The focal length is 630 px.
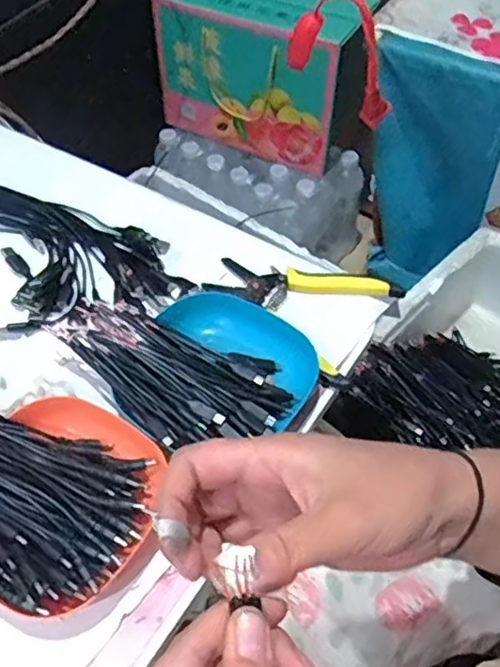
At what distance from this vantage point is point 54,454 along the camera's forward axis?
1.438 ft

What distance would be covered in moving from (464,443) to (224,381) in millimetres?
355

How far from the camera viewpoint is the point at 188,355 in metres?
0.484

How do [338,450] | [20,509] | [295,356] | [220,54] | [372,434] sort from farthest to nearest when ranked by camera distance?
[220,54] > [372,434] > [295,356] > [20,509] > [338,450]

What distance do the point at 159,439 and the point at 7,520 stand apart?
11.0cm

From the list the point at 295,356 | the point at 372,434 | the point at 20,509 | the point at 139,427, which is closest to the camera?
the point at 20,509

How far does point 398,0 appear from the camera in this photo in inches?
32.31

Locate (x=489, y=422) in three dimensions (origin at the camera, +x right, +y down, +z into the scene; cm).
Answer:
(27.7, 10.3, 74.7)

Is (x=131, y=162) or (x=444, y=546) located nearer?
(x=444, y=546)

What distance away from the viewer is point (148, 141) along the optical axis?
114.8 cm

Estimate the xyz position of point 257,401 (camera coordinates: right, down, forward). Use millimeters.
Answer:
(5, 50, 469)

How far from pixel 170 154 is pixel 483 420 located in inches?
27.91

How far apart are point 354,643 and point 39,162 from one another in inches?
22.02

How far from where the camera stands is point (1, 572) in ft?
1.250

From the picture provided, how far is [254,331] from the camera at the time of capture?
50.8cm

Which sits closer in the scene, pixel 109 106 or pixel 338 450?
pixel 338 450

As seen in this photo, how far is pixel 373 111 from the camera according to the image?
0.573 meters

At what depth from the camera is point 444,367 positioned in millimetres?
779

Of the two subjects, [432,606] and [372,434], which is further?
[372,434]

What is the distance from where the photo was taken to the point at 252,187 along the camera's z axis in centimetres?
107.3

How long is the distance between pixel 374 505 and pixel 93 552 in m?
0.205

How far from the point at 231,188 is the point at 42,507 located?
0.768 metres

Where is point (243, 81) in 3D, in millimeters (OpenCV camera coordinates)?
(-10, -401, 1004)
